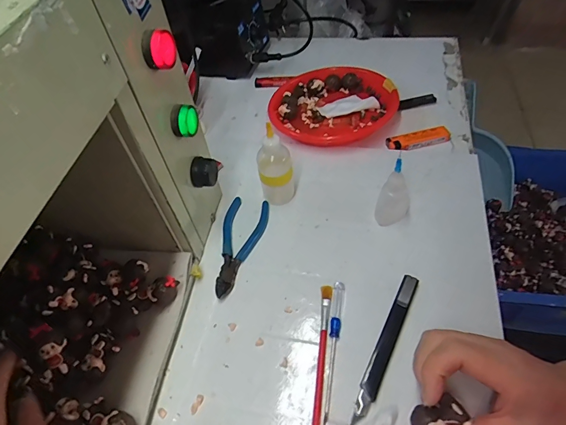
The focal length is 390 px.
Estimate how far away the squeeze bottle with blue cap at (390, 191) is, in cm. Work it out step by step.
Edges: (401, 156), (378, 224)
Actual size parallel to the image plane ≈ 7.6 cm
Size in the image = √((401 − 378)² + (224 − 156)²) = 72 px
Distance = focal length × actual size / size in the image = 390 × 7.6 / 72 = 41.2 cm
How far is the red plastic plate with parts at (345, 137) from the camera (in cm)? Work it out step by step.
Edges: (267, 106), (398, 106)
Actual size parallel to the image plane ≈ 18.6 cm
Size in the image = 398 − 267 = 131 px
Distance = focal length × actual size / size in the image = 390 × 18.6 / 131 = 55.4 cm
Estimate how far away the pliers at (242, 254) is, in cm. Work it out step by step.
Edges: (237, 196), (223, 298)
Actual size parallel to the image plane ≈ 11.3 cm
Size in the image = √((237 − 223)² + (298 − 196)²) = 103 px
Distance = focal length × actual size / size in the image = 390 × 11.3 / 103 = 42.8 cm
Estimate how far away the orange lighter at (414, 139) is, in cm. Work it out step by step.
Edges: (386, 146), (449, 132)
Actual size parallel to the image plane ≈ 8.5 cm
Size in the image = √((449 − 386)² + (146 − 132)²) = 65 px
Distance = focal length × actual size / size in the image = 390 × 8.5 / 65 = 51.0 cm
